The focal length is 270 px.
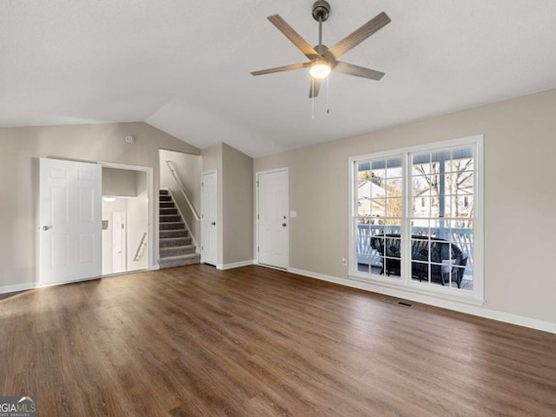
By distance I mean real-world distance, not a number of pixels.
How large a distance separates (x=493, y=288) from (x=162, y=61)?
456cm

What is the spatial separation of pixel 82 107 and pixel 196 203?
3332 millimetres

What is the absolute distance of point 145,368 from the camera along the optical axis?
87.9 inches

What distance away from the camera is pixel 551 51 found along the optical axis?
2.30 m

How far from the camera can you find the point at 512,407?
5.62 feet

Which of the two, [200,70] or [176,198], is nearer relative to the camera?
[200,70]

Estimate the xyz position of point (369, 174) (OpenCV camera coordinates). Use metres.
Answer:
(1.49, -0.55, 4.34)

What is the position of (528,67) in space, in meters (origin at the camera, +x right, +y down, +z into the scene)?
(2.38, -1.34, 2.50)

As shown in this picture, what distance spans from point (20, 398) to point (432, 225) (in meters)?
4.41

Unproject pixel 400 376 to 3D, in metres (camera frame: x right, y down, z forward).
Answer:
(0.94, 1.29, 2.06)

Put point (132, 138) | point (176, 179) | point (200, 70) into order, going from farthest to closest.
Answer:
point (176, 179)
point (132, 138)
point (200, 70)

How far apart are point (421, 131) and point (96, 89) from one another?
13.9 ft

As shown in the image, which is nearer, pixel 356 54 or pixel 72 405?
pixel 72 405

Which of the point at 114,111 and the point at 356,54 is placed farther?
the point at 114,111

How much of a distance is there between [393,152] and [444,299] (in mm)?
2119

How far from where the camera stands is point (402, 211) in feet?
12.9

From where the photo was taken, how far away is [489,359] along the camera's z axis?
7.42 ft

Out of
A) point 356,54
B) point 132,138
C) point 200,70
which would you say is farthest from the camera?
point 132,138

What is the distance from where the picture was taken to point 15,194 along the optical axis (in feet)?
14.3

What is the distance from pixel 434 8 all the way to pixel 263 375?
10.5ft

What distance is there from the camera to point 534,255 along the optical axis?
9.33 feet

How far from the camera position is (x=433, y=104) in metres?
3.27

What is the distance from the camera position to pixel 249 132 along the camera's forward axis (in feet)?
16.8
